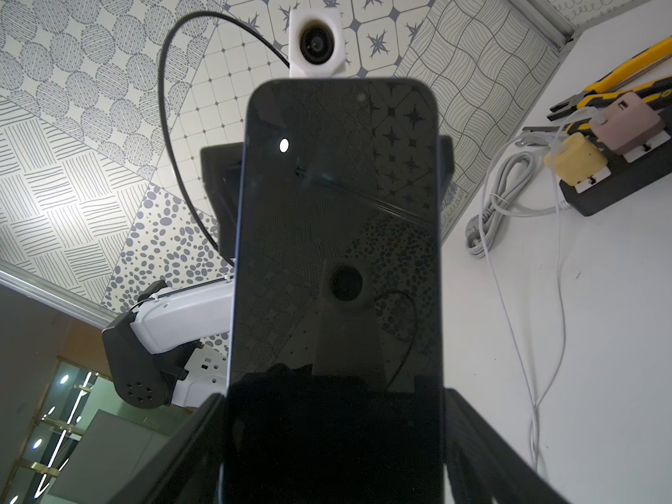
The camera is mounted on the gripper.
<question>Estimate the camera's range to the spot at (x=496, y=222). (in mm) Return JSON.</question>
<answer>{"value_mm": 481}</answer>
<question>For my depth test, please say which of the spot at (x=415, y=254) and the spot at (x=565, y=462) is the farther object. Return JSON.</question>
<answer>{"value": "spot at (x=565, y=462)"}</answer>
<question>Which one's nearer, the spot at (x=360, y=408) or the spot at (x=198, y=389)? Return JSON.</question>
<answer>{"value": "spot at (x=360, y=408)"}</answer>
